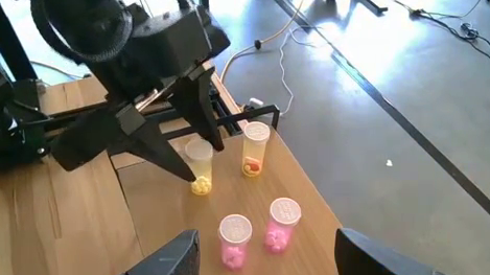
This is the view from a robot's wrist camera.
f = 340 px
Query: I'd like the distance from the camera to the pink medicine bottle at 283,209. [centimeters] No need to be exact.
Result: 29 cm.
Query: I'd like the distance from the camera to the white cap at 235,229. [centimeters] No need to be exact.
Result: 27 cm.
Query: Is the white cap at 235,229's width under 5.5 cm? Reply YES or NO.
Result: YES.
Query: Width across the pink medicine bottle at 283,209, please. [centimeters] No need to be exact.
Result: 2 cm.
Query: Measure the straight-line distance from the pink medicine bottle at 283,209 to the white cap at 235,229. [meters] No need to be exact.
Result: 0.04 m.
